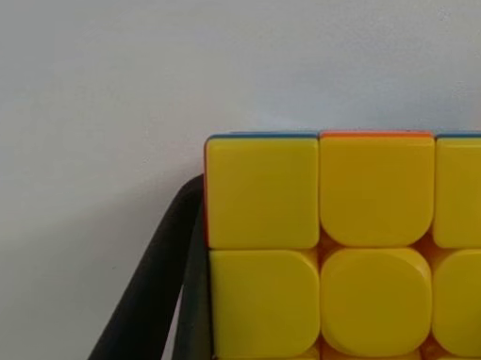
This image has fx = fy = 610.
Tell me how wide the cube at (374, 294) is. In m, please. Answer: I'd say 0.020 meters.
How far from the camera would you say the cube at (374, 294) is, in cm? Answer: Approximately 11.1 centimeters.
